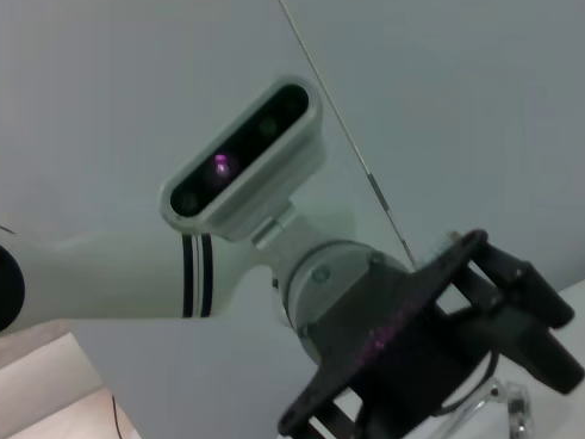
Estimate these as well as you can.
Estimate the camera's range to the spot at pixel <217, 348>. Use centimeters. 76.7
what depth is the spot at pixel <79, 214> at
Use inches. 28.7
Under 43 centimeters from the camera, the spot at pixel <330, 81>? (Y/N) N.
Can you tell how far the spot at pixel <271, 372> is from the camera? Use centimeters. 77.4
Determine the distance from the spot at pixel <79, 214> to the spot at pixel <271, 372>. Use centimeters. 25.8
